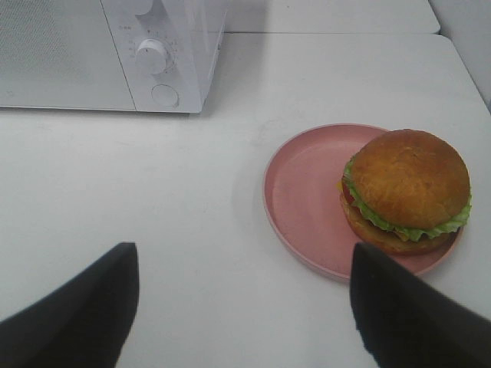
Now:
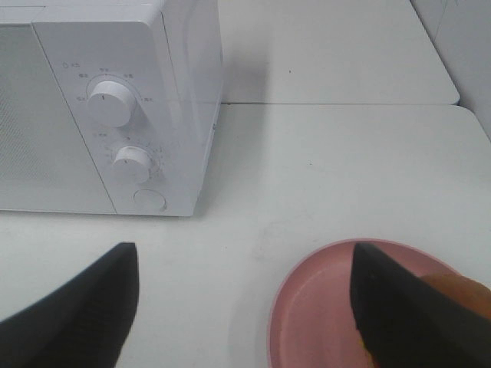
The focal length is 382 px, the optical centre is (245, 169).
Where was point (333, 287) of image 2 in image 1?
[317, 162]
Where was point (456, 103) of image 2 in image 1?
[437, 33]
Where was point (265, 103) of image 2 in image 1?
[265, 32]
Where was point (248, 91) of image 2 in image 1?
[250, 23]
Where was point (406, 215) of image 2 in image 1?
[383, 114]
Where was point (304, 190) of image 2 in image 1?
[297, 97]
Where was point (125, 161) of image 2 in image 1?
[146, 50]
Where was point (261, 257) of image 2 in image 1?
[259, 144]
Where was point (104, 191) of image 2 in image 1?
[126, 87]
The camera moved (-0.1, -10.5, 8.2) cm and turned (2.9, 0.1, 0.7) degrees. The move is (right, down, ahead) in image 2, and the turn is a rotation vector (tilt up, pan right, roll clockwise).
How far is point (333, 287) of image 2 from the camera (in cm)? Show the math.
Same point in image 1: (317, 162)
Lens distortion: small
Without the rotation = (317, 162) rotated by (-2.9, -0.1, -0.7) degrees = (316, 180)
Shift in y = 180 - 287 = -107 px
Pixels from centre = 180 - 169 = 11 px
Depth = (focal length * move down - pixels from centre * move ahead) / shift = (382 * (-10.5) - 11 * 8.2) / (-107) = (-4011 - 90.2) / (-107) = -4101.2 / (-107) = 38.3 cm
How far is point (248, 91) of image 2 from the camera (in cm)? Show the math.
Same point in image 1: (250, 23)
Lens distortion: small
Without the rotation = (250, 23) rotated by (-2.9, -0.1, -0.7) degrees = (248, 45)
Shift in y = 45 - 91 = -46 px
Pixels from centre = 45 - 169 = -124 px
Depth = (focal length * move down - pixels from centre * move ahead) / shift = (382 * (-10.5) - (-124) * 8.2) / (-46) = (-4011 - (-1016.8)) / (-46) = -2994.2 / (-46) = 65.1 cm
